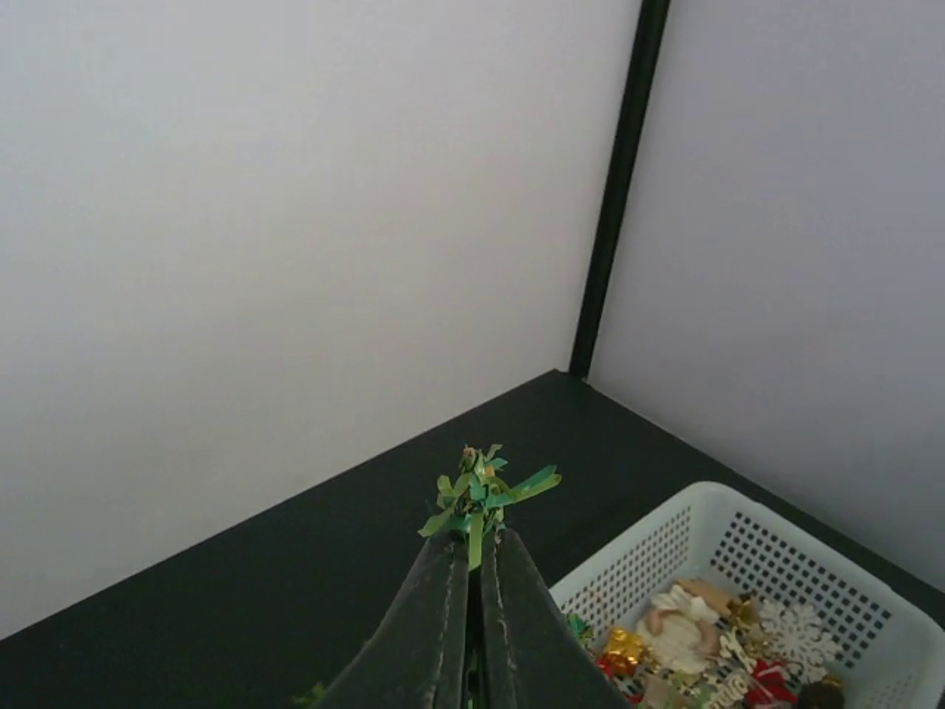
Query: Hey, how wide's the white snowflake at column 805, row 646, in meters? Digits only.
Result: 0.059
